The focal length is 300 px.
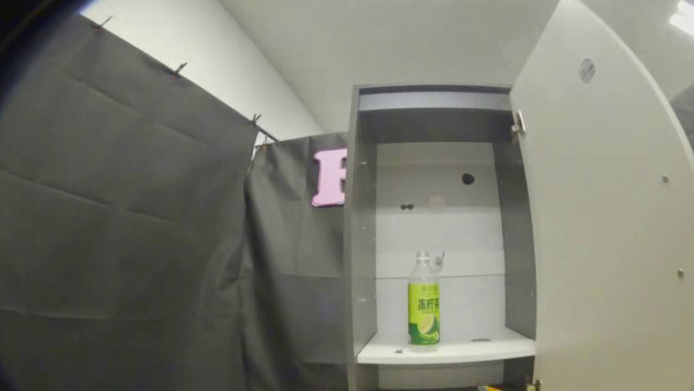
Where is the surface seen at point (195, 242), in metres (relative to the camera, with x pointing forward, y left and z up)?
(1.062, 0.625, -0.185)

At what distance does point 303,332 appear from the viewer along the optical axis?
105.1cm

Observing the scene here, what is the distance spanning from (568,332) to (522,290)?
0.244 metres

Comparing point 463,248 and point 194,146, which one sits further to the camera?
point 194,146

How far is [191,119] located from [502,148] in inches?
49.23

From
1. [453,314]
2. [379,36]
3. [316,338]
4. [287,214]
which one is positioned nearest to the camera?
[453,314]

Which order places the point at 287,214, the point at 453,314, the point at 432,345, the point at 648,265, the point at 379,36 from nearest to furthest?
1. the point at 648,265
2. the point at 432,345
3. the point at 453,314
4. the point at 287,214
5. the point at 379,36

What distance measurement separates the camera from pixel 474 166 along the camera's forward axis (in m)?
0.848

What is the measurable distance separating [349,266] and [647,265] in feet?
1.550

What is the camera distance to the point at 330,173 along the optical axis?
144.0 centimetres

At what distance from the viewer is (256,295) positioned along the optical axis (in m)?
1.188

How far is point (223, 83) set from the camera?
5.935 feet

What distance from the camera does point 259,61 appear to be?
2282 millimetres

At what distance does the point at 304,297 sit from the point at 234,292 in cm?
33.1

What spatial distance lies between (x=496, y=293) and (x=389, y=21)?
228.6 cm

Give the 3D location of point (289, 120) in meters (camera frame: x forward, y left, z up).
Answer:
(2.753, 0.579, 0.840)

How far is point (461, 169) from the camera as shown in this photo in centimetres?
85.3

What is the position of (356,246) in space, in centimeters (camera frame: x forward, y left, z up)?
(57.2, -1.7, -11.5)

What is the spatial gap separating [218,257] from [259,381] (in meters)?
0.641

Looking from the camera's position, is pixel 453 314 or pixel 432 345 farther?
pixel 453 314

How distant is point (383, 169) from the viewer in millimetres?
906

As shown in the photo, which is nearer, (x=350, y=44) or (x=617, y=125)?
(x=617, y=125)

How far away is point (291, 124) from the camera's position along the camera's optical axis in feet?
9.082
